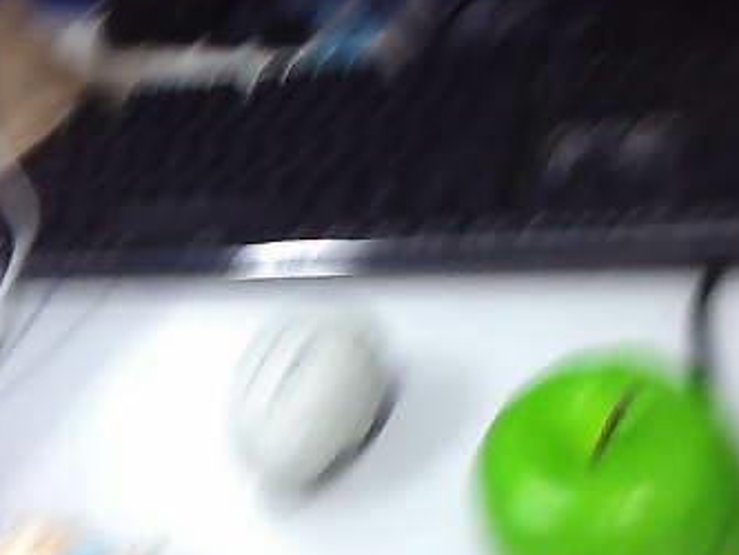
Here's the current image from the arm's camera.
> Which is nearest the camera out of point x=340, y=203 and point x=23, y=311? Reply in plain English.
Point x=340, y=203 and point x=23, y=311 differ in depth, and the closer of them is point x=340, y=203.
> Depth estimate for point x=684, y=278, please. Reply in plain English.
Measured from the camera, point x=684, y=278 is 41.6 cm away.
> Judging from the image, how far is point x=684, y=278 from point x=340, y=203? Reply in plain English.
distance from point x=684, y=278 to point x=340, y=203 is roughly 15.2 cm
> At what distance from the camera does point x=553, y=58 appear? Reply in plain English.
Seen from the camera, point x=553, y=58 lies at a depth of 47.5 cm.
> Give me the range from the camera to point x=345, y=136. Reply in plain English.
The estimated depth of point x=345, y=136 from the camera is 48.8 cm.
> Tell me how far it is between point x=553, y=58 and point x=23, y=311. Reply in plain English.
A string stretched from point x=553, y=58 to point x=23, y=311 would measure 29.6 cm.
